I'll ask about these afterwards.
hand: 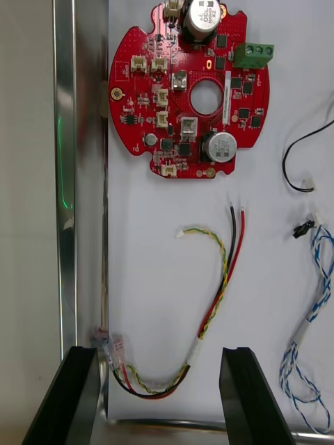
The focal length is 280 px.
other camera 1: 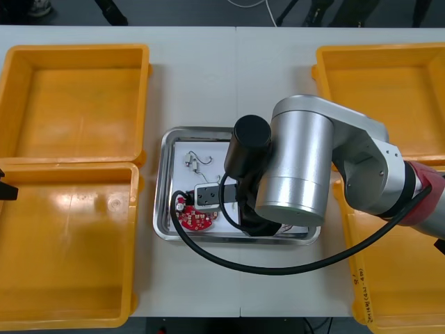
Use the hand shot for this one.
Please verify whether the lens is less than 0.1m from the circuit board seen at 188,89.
no

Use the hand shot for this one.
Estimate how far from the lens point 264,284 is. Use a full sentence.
Measured from the camera, point 264,284 is 0.190m away.

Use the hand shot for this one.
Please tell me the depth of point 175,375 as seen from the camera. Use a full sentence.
The camera's distance to point 175,375 comes out to 0.212m.

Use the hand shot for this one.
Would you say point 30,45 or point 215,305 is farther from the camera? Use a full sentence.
Of point 30,45 and point 215,305, the camera is farther from point 215,305.

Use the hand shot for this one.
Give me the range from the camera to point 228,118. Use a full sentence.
Measured from the camera, point 228,118 is 0.157m away.

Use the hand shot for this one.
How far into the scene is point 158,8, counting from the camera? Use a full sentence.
Point 158,8 has a depth from the camera of 0.138m.

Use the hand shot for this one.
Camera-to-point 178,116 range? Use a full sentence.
In camera coordinates, point 178,116 has a depth of 0.154m.

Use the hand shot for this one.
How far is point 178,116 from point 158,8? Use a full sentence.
The 3D distance between point 178,116 and point 158,8 comes to 0.053m.

